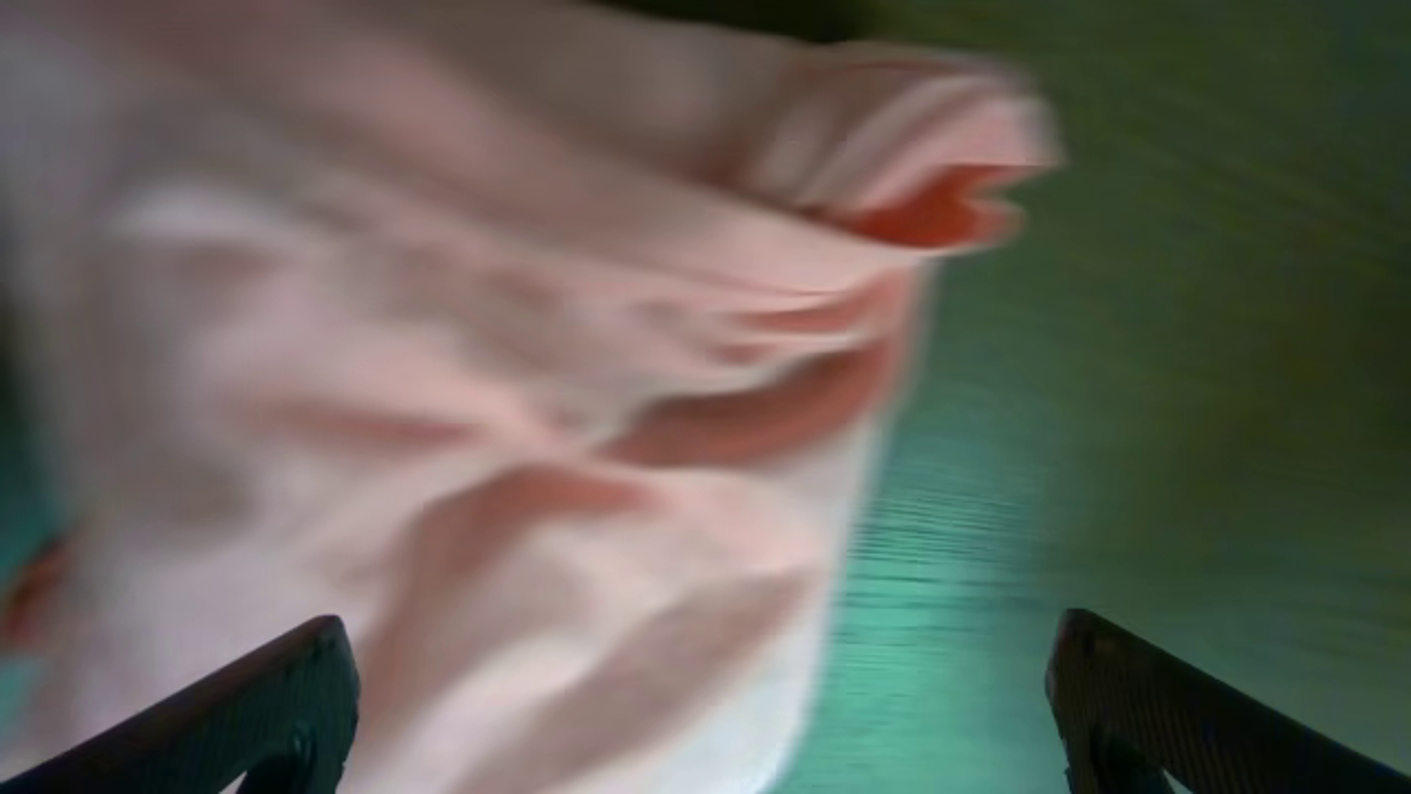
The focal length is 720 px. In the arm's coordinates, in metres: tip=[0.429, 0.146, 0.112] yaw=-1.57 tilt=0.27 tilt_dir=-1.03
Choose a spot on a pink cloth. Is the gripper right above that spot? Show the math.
Pink cloth: at (532, 470)
Spot straight below the gripper: (647, 496)
Error right in the image ≈ -0.021 m
Error up in the image ≈ 0.009 m
Image right, in the arm's axes = (cos(yaw), sin(yaw)) = (cos(-1.57), sin(-1.57)) = (0.001, -1.000)
Image up, in the arm's axes = (-sin(yaw), cos(yaw)) = (1.000, 0.001)
Move = error right * image right + error up * image up = -0.021 * (0.001, -1.000) + 0.009 * (1.000, 0.001) = (0.009, 0.021) m
Target = tip + move = (0.429, 0.146) + (0.009, 0.021) = (0.438, 0.167) m
Distance to move = sqrt(0.009^2 + 0.021^2) = 0.023 m
Lined up (within 0.02 m)? 0.023 >= 0.02, so no
